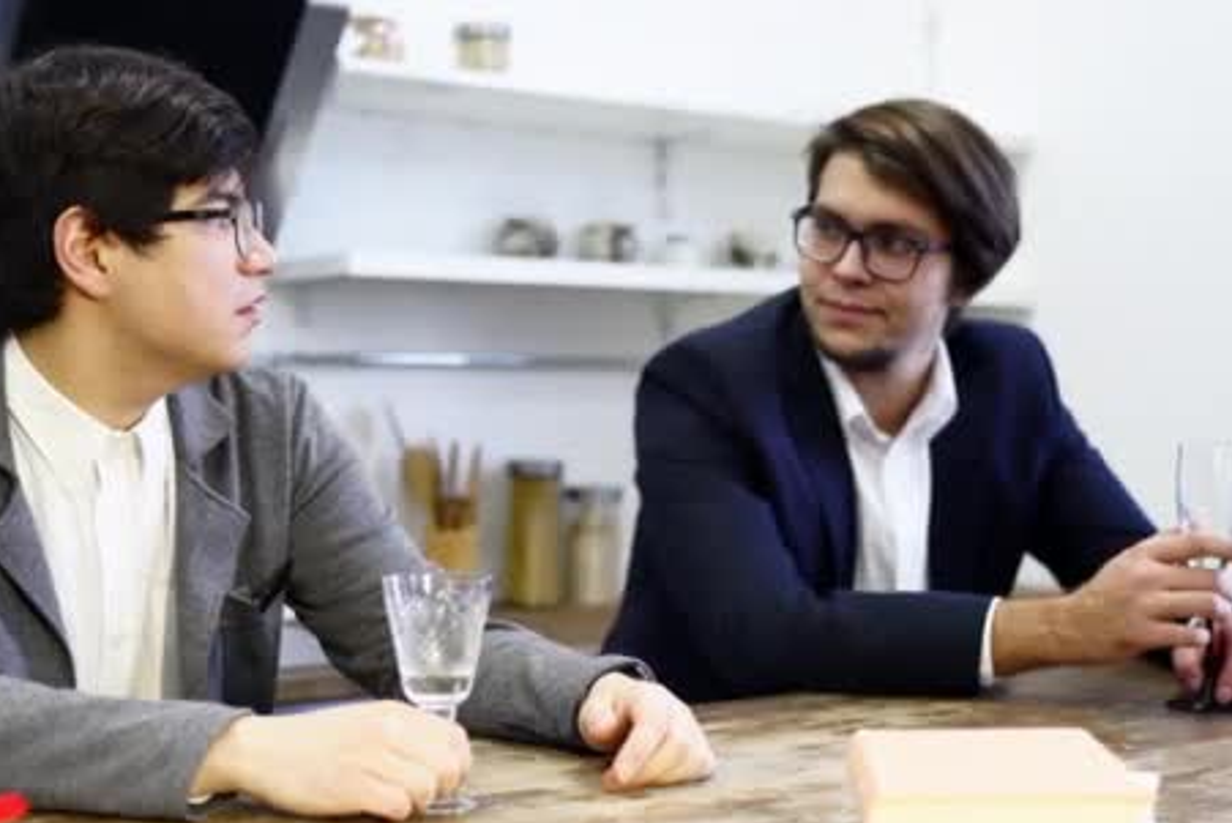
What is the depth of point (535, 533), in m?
3.789
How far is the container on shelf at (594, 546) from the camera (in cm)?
381.4
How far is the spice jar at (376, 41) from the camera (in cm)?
345.3
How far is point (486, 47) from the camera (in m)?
3.568
